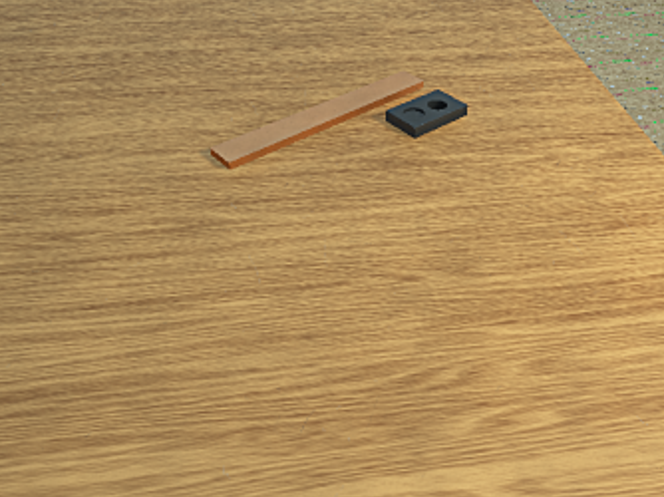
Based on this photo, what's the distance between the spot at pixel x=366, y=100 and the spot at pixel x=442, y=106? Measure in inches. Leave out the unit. 3
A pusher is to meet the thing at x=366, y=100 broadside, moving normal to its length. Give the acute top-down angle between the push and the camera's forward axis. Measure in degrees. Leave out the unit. 39
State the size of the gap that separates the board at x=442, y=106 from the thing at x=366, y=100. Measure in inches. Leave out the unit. 1
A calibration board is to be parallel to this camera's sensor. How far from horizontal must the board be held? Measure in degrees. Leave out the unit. 49
